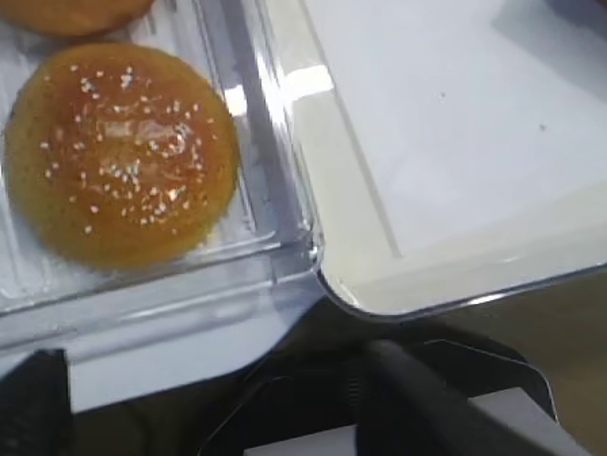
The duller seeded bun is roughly 8.8 centimetres across.
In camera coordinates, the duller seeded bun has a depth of 22.0 centimetres.
